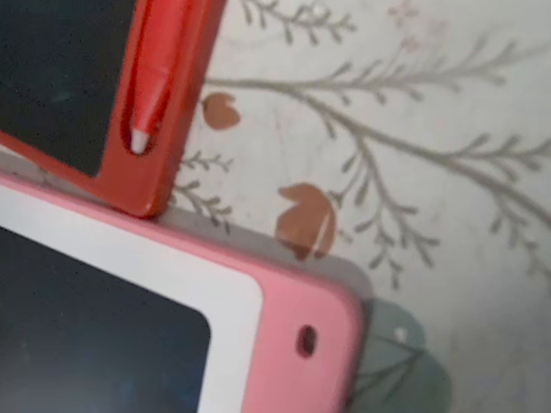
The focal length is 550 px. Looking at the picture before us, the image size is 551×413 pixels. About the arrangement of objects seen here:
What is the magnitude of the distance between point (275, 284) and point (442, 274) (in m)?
0.025

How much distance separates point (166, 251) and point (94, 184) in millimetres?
23

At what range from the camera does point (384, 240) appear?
3.27 inches

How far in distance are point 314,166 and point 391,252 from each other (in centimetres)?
1.7

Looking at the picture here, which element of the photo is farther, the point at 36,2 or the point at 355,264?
the point at 36,2

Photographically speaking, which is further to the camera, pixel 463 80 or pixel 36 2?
pixel 36 2

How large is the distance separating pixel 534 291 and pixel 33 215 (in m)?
0.092

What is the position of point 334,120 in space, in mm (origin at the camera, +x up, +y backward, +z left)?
(12, -87, -8)

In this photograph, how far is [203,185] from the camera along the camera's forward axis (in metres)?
0.099

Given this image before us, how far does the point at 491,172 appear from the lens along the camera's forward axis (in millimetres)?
77

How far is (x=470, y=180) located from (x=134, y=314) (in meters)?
0.060

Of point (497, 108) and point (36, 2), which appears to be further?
point (36, 2)

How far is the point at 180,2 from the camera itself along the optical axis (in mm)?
96

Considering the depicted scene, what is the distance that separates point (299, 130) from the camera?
0.090 meters

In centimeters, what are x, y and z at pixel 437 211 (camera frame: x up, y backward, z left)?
(-0.1, -8.0, -2.2)

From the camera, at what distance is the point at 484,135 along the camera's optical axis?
0.253 ft

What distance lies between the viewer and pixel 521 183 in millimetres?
75

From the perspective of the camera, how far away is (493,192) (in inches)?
3.01

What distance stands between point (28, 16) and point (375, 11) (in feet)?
0.240

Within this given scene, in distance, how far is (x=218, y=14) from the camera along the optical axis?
96mm

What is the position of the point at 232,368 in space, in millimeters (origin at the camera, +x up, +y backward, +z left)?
(-25, -89, 7)
